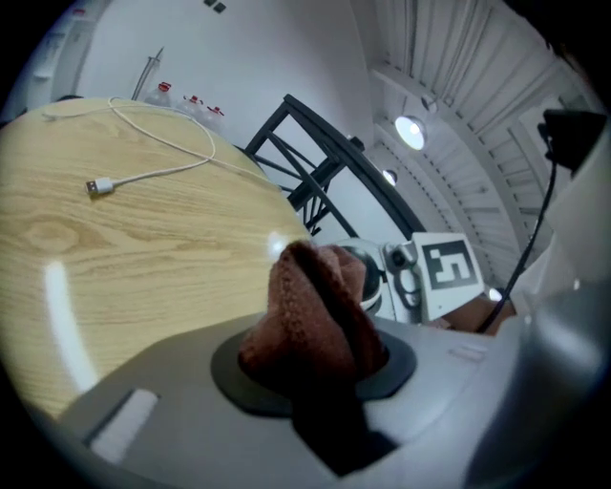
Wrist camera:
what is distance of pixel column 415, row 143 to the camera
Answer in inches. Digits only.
55.8
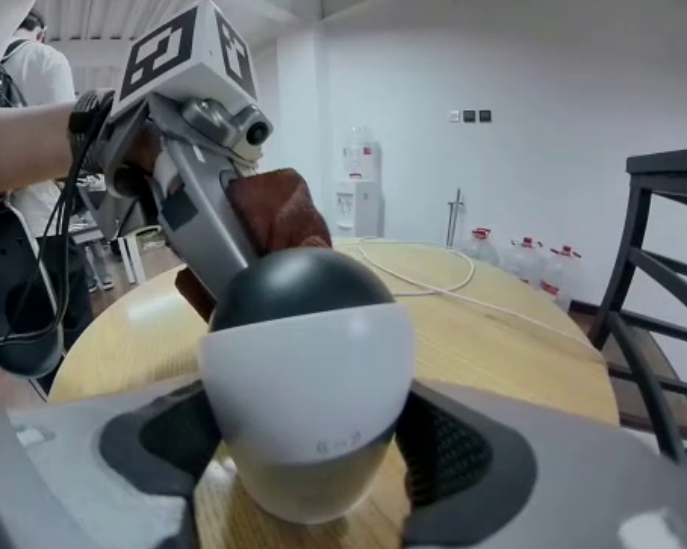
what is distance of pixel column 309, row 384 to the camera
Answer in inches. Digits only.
2.6
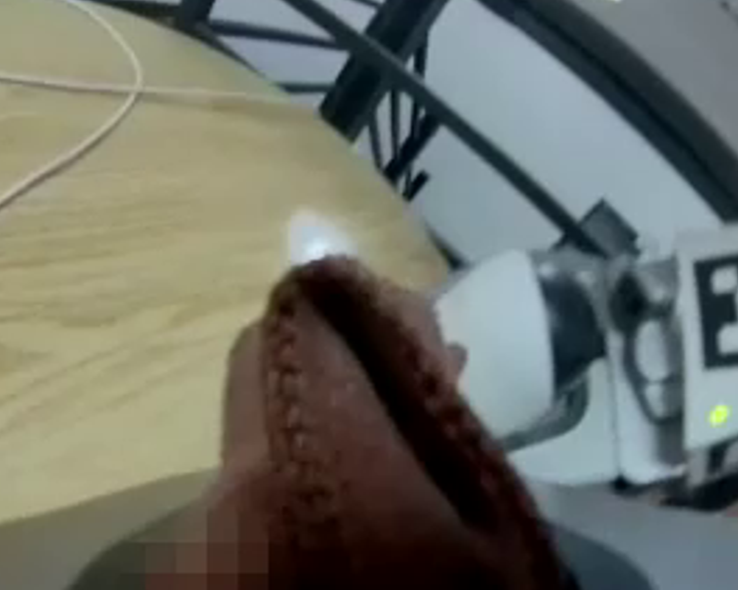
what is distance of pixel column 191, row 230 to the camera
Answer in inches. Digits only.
8.5
